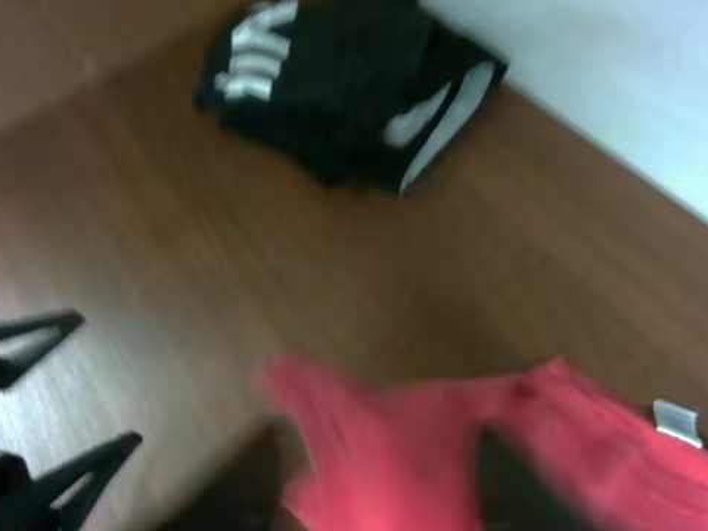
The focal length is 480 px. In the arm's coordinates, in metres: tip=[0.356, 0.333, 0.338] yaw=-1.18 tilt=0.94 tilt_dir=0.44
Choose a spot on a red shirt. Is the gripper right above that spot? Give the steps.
Red shirt: at (388, 481)
Spot straight below the gripper: (407, 508)
Error right in the image ≈ -0.016 m
Error up in the image ≈ 0.021 m
Image right, in the arm's axes = (cos(yaw), sin(yaw)) = (cos(-1.18), sin(-1.18)) = (0.381, -0.925)
Image up, in the arm's axes = (-sin(yaw), cos(yaw)) = (0.925, 0.381)
Move = error right × image right + error up × image up = -0.016 × (0.381, -0.925) + 0.021 × (0.925, 0.381) = (0.013, 0.023) m
Goal = tip + move = (0.356, 0.333) + (0.013, 0.023) = (0.369, 0.356) m
Distance to move = √(0.013² + 0.023²) = 0.026 m
Lined up (within 0.02 m)? 0.026 ≥ 0.02, so no
